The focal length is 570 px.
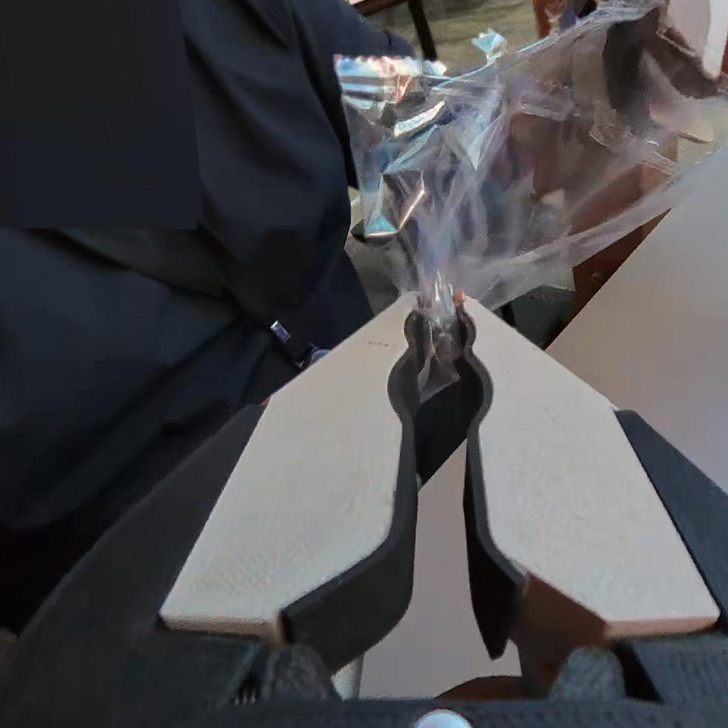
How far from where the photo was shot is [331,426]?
9.3cm

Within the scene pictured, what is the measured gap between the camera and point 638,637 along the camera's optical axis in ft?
0.196

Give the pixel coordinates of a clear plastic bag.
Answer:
(505,159)

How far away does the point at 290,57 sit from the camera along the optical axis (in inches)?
16.14

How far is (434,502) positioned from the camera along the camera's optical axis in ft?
0.885

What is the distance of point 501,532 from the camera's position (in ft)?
0.238

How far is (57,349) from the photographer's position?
32.9 centimetres

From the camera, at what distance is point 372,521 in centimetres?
7.6

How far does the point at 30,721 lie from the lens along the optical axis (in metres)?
0.061

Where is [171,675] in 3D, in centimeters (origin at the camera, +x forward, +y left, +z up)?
(6.3, 1.9, -3.2)
